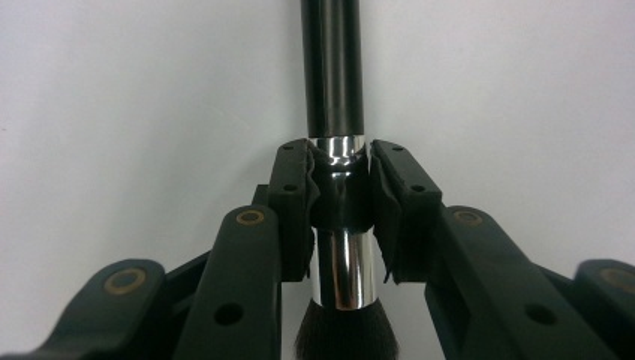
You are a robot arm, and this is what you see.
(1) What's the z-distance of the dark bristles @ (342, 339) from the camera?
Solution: 8.6 centimetres
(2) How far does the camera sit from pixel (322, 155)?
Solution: 8.5 centimetres
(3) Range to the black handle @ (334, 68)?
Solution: 8.2 centimetres
